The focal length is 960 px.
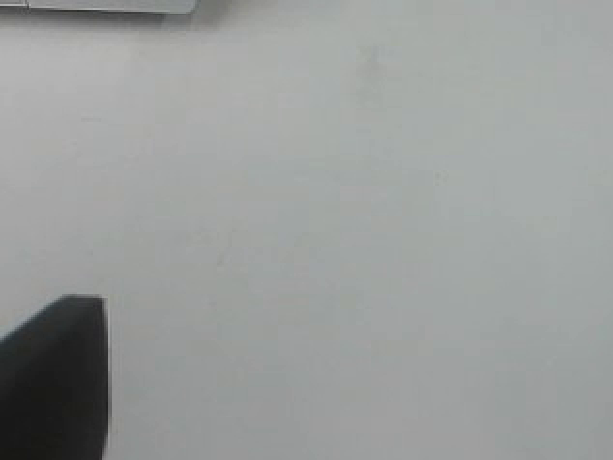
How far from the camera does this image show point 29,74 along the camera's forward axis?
52.2 centimetres

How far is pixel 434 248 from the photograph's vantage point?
0.431 m

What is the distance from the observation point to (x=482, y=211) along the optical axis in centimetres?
44.2

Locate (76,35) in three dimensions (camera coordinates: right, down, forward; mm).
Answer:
(-126, -107, 540)

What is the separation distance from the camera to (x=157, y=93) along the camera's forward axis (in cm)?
50.7

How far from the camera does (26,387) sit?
9.6cm

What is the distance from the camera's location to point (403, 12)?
53.5 cm

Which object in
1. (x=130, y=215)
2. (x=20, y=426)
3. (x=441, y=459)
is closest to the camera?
(x=20, y=426)

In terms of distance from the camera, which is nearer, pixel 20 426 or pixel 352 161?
pixel 20 426

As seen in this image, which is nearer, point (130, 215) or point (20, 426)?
point (20, 426)

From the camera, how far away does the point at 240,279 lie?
0.429 metres

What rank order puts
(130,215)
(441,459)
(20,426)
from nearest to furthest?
(20,426) < (441,459) < (130,215)

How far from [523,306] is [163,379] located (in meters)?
0.150

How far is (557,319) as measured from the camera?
403 millimetres

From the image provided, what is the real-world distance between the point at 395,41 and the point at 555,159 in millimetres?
117

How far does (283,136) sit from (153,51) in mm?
99

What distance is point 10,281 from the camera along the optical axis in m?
0.438

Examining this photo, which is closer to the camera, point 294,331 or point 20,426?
point 20,426

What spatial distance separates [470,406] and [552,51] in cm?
21.7

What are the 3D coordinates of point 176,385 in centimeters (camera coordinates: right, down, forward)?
(-5.0, 6.1, 40.1)

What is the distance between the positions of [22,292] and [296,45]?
0.629 feet

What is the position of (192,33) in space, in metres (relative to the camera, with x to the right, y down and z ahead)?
(-0.063, -0.108, 0.535)

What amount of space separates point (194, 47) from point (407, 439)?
0.834ft
